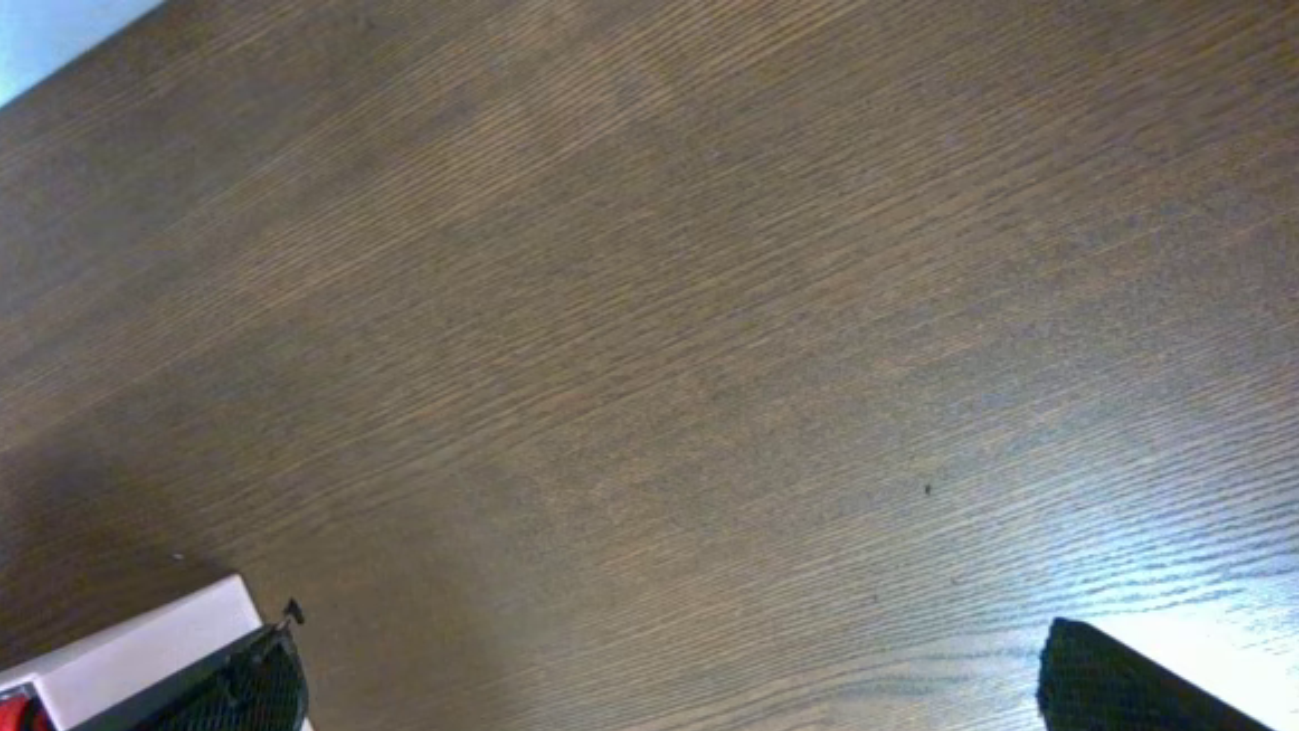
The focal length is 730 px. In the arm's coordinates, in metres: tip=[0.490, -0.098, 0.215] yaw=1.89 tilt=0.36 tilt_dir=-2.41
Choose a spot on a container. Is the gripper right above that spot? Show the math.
Container: at (168, 644)
Spot straight below the gripper: (734, 429)
Offset right in the picture ≈ -0.239 m
Offset up in the picture ≈ -0.093 m
Picture right, in the arm's axes = (cos(yaw), sin(yaw)) = (cos(1.89), sin(1.89)) = (-0.314, 0.949)
Picture up, in the arm's axes = (-sin(yaw), cos(yaw)) = (-0.949, -0.314)
Move = offset right * picture right + offset up * picture up = -0.239 * (-0.314, 0.949) + (-0.093) * (-0.949, -0.314) = (0.163, -0.198) m
Goal = tip + move = (0.490, -0.098) + (0.163, -0.198) = (0.653, -0.296) m
Length of the move = sqrt(0.163^2 + (-0.198)^2) = 0.256 m
Lined up (within 0.02 m)? 0.256 >= 0.02, so no
